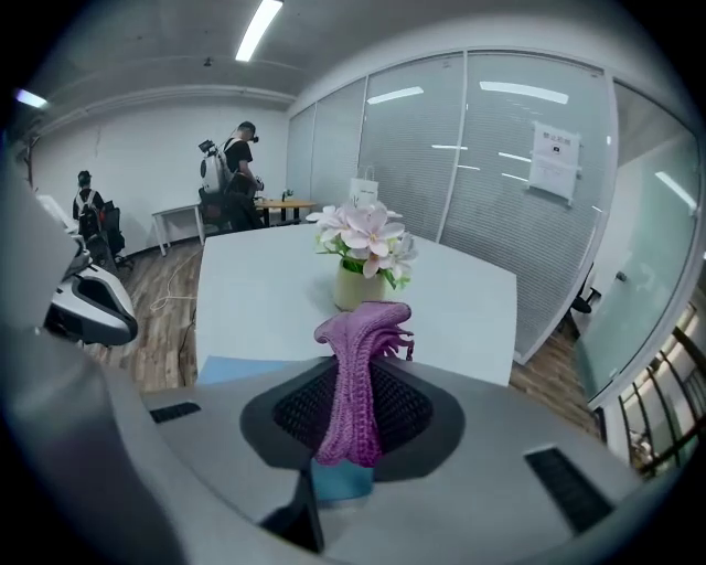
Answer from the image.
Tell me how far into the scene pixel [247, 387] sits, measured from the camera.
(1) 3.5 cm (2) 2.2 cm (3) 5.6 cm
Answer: 3
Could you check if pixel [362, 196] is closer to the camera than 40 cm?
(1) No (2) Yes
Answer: 1
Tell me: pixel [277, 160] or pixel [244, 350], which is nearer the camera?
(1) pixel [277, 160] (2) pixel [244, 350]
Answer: 2
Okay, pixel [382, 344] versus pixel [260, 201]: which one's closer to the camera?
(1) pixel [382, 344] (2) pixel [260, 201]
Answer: 1
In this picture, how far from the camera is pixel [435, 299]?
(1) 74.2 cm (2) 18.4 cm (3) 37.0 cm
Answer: 3
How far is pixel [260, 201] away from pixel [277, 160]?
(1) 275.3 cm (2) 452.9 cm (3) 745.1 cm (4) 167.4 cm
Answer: 4
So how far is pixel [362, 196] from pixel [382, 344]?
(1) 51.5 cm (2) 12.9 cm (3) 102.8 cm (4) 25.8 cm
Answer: 3
